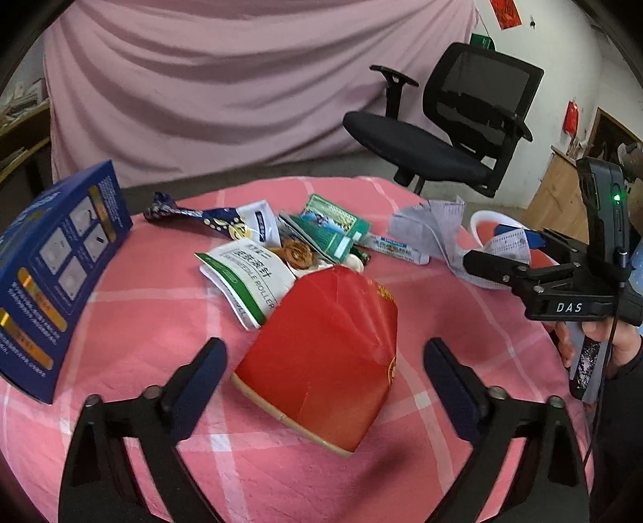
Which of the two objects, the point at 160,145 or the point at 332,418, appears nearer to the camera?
the point at 332,418

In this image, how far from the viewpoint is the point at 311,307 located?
12.5 centimetres

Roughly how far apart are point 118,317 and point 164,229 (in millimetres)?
109

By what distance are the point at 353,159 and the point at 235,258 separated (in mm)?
1106

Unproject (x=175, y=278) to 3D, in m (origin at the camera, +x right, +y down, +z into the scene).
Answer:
(-0.114, 0.005, 0.166)

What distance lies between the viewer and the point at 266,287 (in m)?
0.157

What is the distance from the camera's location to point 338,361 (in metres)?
0.108

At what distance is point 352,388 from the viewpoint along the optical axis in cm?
10.1

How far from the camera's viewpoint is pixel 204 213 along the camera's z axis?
20.1 cm

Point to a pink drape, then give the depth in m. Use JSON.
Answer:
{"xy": [241, 81], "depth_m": 0.644}

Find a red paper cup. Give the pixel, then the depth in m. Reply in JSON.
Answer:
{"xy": [326, 358], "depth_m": 0.108}

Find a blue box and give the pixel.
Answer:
[52,274]

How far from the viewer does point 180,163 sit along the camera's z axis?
761 millimetres

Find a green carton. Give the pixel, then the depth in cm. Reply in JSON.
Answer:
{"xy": [330, 225], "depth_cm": 23.2}

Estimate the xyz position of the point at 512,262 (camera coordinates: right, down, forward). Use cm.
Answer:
(13.6, -0.7, 13.8)

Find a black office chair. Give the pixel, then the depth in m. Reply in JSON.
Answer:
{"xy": [454, 121], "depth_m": 0.743}

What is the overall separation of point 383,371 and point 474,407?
5.3 cm

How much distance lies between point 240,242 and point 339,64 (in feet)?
3.101

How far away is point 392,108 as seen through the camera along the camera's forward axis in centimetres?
80.6

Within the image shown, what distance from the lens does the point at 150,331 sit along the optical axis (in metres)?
0.129

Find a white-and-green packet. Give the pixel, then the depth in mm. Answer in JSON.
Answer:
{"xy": [249, 278], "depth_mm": 154}

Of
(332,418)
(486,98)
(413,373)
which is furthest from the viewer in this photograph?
(486,98)
